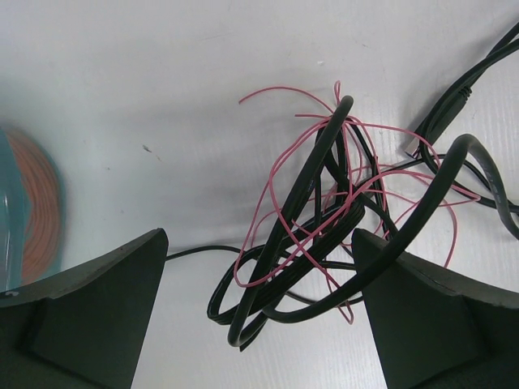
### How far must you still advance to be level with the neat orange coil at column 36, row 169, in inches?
3.0

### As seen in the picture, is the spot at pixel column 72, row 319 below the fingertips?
yes

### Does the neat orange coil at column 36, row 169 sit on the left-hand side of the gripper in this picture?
yes

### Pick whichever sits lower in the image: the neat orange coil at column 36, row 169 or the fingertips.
the fingertips

